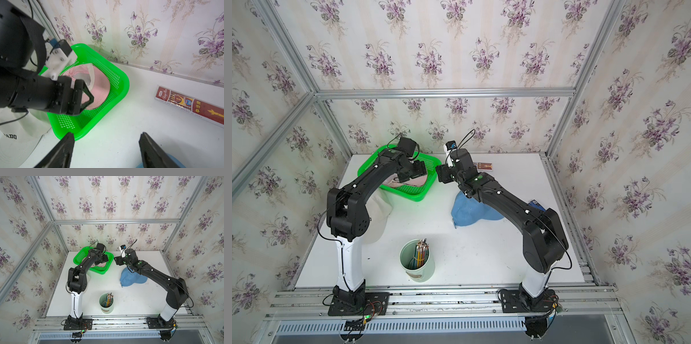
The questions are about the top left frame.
the white cap at <17, 139> sideways correction ... left 304mm
the white cap at <17, 139> forward separation from the jaw tips along the approach axis ... 145mm
gripper-frame vertical shift to the white cap at <17, 139> ... down 220mm
fingertip approach offset of the red flat box at <192, 106> ... 178mm
